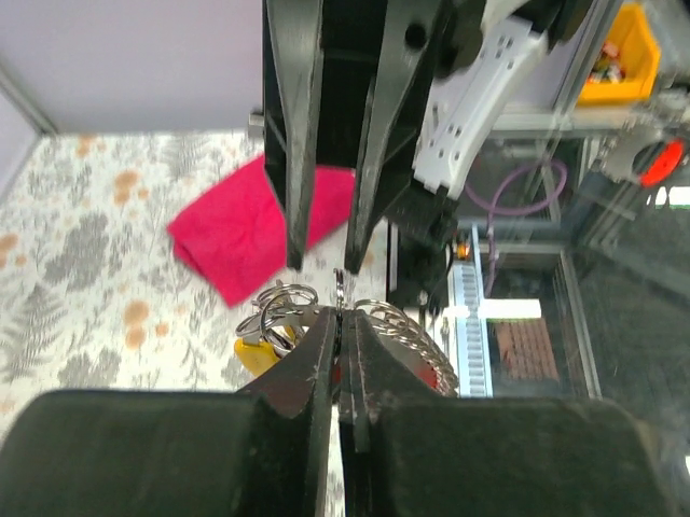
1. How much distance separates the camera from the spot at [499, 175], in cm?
69.6 centimeters.
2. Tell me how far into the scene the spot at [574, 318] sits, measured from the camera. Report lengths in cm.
55.4 centimeters.
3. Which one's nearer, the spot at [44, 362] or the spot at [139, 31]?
The spot at [44, 362].
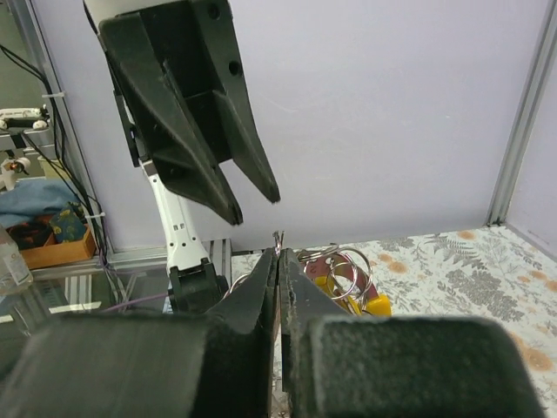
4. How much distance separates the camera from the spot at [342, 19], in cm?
66.1 centimeters.
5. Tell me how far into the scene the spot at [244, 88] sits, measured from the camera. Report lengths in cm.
19.3 centimeters.
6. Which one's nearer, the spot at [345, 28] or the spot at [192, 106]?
The spot at [192, 106].
